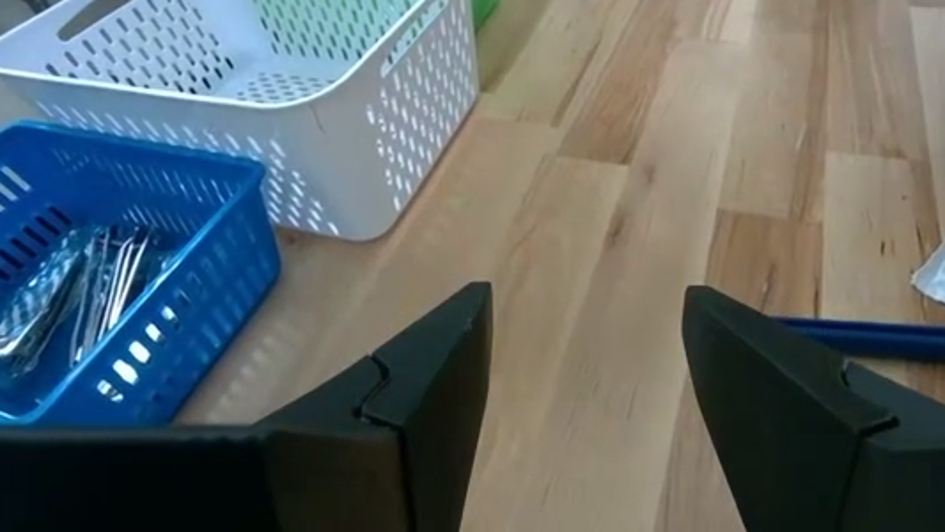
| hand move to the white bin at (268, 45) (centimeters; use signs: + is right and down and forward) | -19, -3, 30 |
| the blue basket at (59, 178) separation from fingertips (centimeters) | 30 |
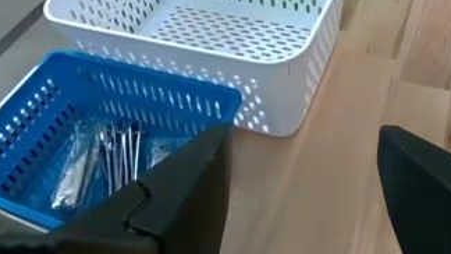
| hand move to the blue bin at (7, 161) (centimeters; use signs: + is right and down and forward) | -18, 10, 16 |
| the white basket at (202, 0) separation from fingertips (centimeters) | 34 |
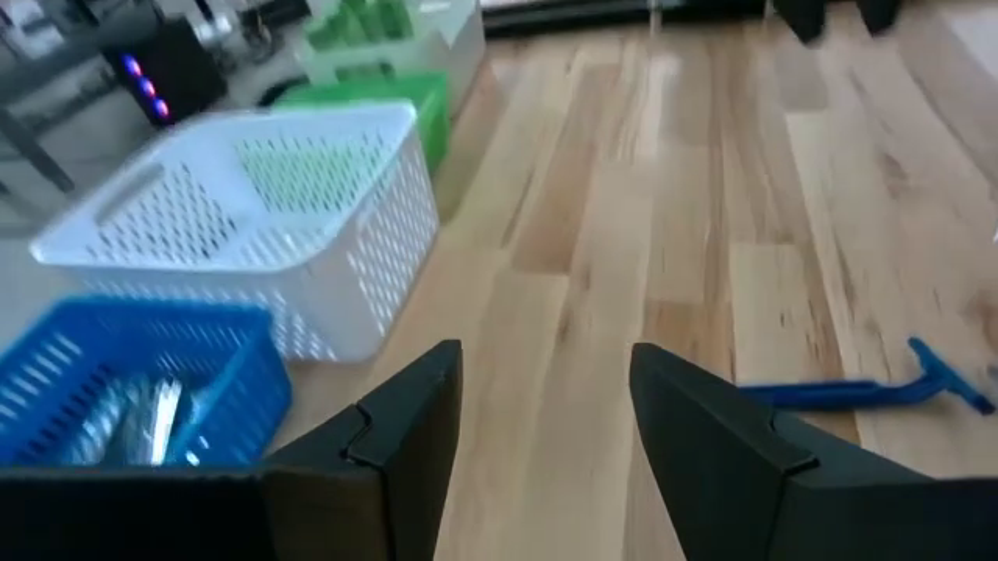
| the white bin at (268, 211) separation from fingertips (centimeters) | 36 |
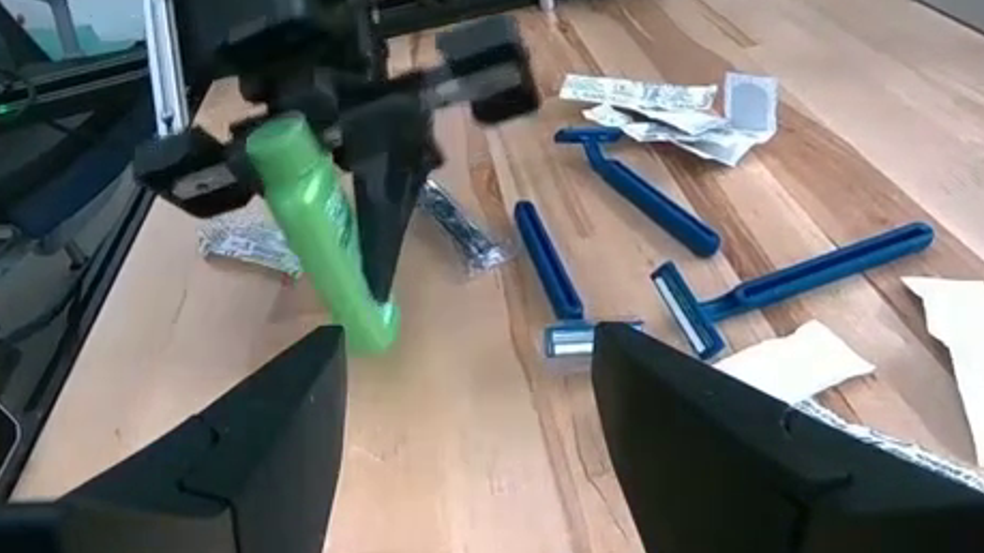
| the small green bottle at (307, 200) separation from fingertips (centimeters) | 14 |
